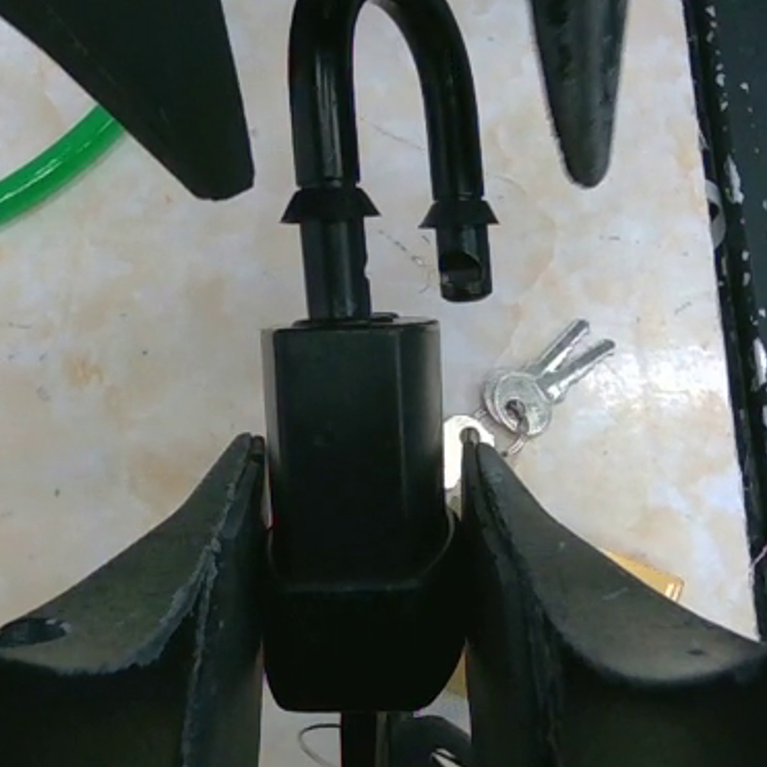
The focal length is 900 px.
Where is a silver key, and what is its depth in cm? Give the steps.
Pixel: (522, 391)
Edges: (500, 422), (587, 322)
Span in the image = sqrt((587 - 500)**2 + (422 - 322)**2) = 133 px
Actual span ~ 4.3 cm
Distance = focal length * actual span / span in the image = 900 * 4.3 / 133 = 29.1 cm
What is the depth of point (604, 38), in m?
0.107
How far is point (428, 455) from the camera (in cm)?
11.3
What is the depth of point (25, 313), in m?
0.310
